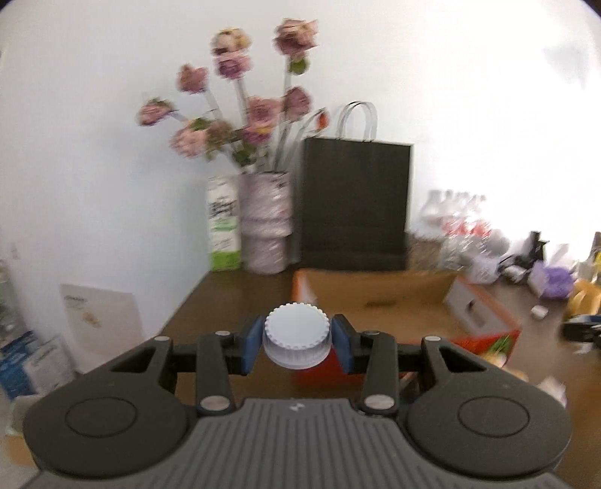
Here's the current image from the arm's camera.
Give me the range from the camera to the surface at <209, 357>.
Close to 8.3cm.
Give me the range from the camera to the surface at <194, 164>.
Close to 71.4cm.
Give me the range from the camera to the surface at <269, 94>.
Close to 65.0cm.
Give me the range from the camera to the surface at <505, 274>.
Close to 65.3cm.
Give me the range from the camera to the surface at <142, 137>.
Close to 69.3cm.
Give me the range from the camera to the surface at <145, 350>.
Close to 8.2cm.
